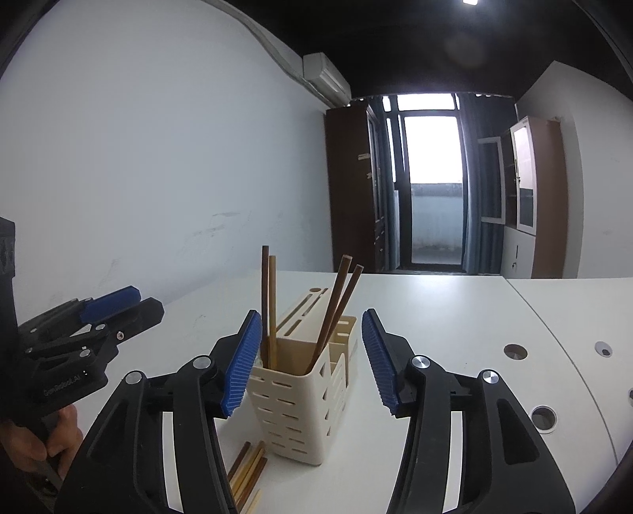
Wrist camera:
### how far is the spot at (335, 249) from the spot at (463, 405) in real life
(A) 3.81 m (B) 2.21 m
B

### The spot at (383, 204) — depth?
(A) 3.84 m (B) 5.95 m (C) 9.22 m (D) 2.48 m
D

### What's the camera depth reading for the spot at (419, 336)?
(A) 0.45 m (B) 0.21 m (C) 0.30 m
A

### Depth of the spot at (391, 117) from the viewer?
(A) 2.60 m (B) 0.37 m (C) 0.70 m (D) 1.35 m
A

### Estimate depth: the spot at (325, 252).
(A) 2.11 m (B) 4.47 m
A

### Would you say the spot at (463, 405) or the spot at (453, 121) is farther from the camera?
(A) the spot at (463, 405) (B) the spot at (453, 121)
B

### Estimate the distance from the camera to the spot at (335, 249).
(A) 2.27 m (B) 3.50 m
A

